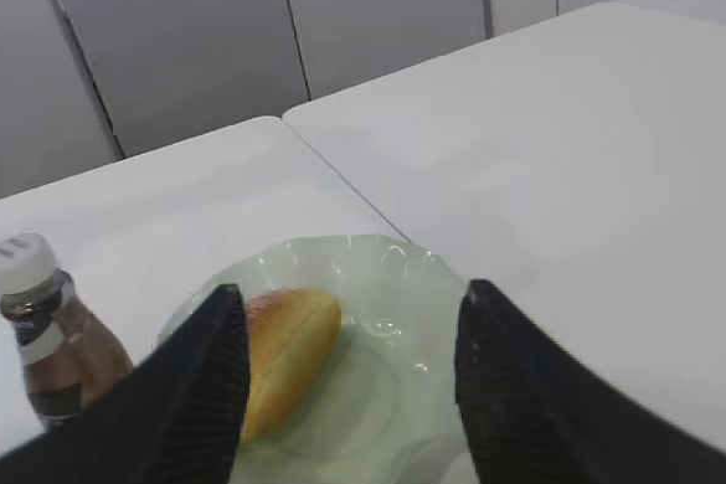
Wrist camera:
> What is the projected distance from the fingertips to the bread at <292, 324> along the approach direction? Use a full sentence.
Projected onto the approach axis, the distance from the fingertips to the bread at <292, 324> comes to 22.0 cm.
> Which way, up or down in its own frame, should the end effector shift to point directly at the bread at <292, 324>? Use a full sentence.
In the gripper's own frame, the vertical direction toward the bread at <292, 324> is down.
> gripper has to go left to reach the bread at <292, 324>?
yes
